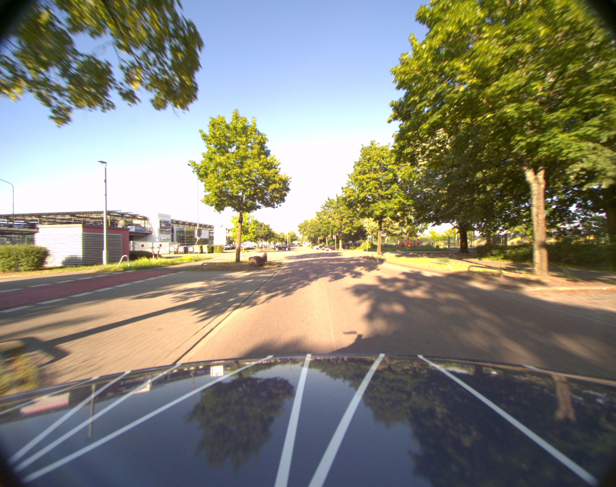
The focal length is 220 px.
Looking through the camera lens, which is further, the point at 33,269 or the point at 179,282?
the point at 33,269

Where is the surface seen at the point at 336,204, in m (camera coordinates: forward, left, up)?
(42.37, -5.41, 8.13)

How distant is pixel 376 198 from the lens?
914 inches

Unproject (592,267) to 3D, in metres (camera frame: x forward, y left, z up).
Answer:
(10.19, -13.32, -1.00)

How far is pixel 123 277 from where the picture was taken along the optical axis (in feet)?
33.0

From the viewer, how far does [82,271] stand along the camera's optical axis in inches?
514

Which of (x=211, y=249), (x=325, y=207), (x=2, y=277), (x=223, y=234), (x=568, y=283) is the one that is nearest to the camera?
(x=568, y=283)

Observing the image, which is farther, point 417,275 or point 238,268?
point 238,268

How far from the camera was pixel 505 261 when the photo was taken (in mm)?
14264

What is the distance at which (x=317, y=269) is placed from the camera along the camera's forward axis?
13.8 m

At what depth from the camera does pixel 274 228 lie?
77.6m

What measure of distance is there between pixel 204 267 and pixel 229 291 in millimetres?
7522

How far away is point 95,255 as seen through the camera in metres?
16.1

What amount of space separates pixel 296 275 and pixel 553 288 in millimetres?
9503

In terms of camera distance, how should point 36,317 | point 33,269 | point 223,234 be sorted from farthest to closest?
point 223,234 → point 33,269 → point 36,317

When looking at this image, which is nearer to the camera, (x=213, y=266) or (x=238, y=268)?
(x=238, y=268)

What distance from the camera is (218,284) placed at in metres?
8.80

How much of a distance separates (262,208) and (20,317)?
13.2 metres

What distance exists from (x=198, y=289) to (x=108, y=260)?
14.8m

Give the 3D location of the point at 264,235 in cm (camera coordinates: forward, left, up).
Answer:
(5866, 1206, 288)

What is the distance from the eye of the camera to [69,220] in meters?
51.1

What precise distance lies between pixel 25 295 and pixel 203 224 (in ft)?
235

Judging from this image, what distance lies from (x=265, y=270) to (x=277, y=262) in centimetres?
590
